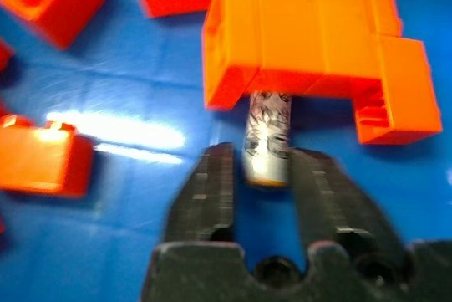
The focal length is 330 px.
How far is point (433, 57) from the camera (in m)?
0.118
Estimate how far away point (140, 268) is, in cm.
9.6
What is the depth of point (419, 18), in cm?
12.3
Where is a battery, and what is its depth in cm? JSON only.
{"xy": [267, 131], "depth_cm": 11.0}
